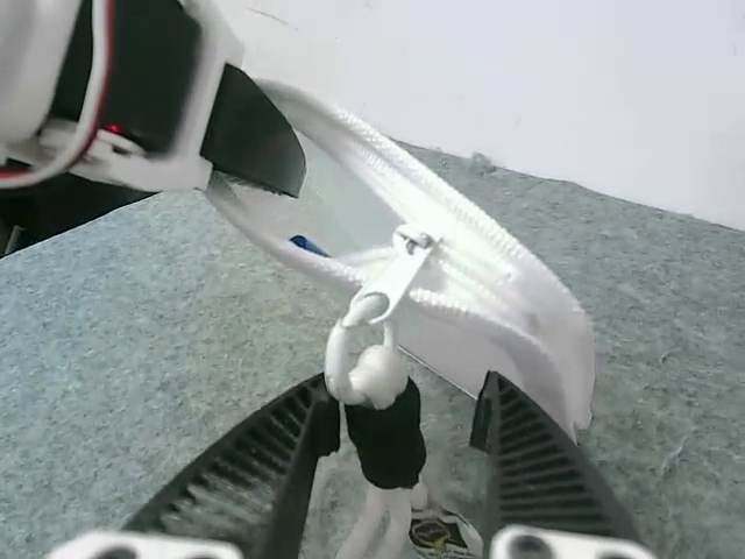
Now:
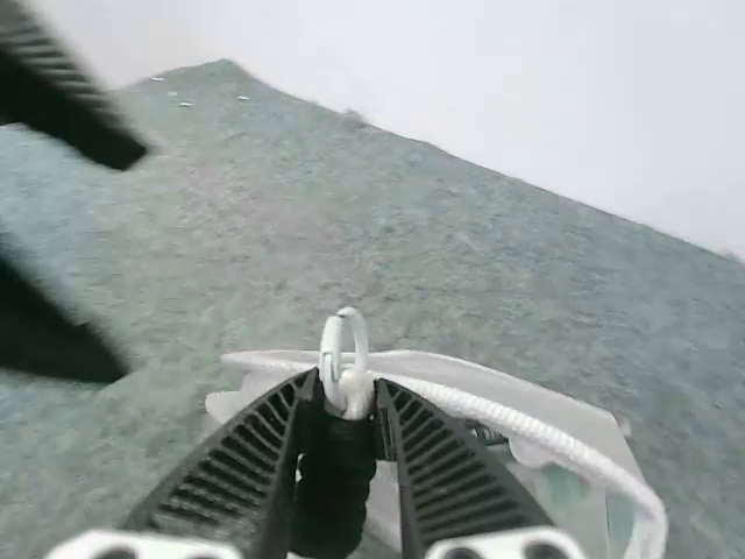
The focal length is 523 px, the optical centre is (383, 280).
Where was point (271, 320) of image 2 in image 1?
hidden
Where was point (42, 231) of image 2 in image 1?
[177, 297]
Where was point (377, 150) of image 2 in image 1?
[511, 194]
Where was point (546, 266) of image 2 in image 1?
[744, 322]
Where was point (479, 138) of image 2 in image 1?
[629, 171]
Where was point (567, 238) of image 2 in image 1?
out of view
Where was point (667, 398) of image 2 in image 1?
out of view
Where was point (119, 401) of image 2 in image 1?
hidden
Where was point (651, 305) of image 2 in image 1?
out of view
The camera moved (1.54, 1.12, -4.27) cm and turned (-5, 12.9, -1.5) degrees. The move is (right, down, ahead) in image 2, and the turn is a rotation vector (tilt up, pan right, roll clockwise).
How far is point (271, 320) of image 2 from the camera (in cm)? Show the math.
Match in image 1: hidden, so can't triangulate
Depth ≈ 34.1 cm
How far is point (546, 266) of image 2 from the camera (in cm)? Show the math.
Match in image 1: (744, 322)
Lens distortion: small
Corrected for the turn = (744, 322) rotated by (5, -12.9, 1.5) degrees = (590, 281)
Disparity in x = 590 - 546 = 44 px
Pixels from centre = 590 - 383 = 207 px
Depth = (focal length * move right - pixels from centre * move ahead) / disparity = (523 * 1.54 - 207 * (-4.27)) / 44 = (805.42 - (-883.89)) / 44 = 1689.31 / 44 = 38.4 cm
